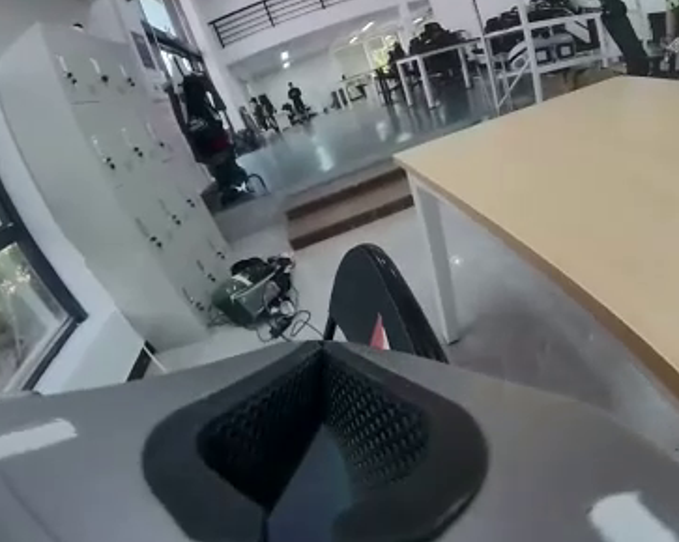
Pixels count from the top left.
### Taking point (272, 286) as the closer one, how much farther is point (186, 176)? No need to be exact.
0.3 meters

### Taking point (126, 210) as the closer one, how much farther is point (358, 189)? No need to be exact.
1.0 meters

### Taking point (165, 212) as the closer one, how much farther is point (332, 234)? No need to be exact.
0.6 meters

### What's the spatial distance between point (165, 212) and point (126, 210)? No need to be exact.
0.3 meters

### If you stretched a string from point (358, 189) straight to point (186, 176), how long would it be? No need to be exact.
1.3 meters

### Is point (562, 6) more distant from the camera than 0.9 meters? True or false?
true

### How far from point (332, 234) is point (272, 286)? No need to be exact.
0.7 meters

